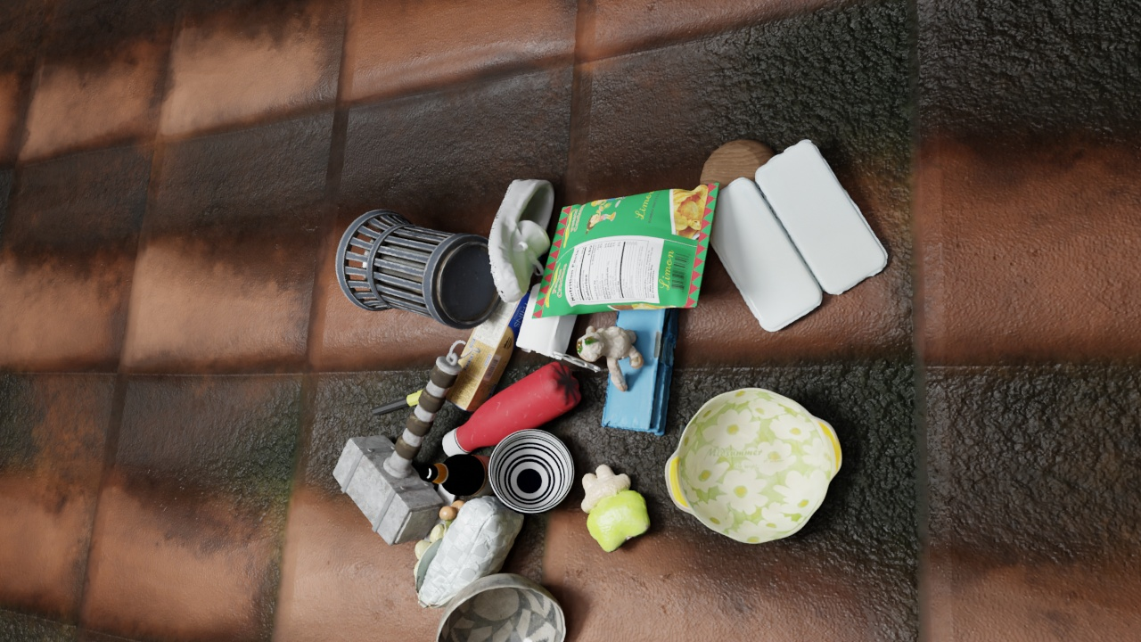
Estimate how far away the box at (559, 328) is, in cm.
118.8
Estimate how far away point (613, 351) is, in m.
1.070
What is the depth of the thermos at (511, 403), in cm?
121.5
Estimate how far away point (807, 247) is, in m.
1.075
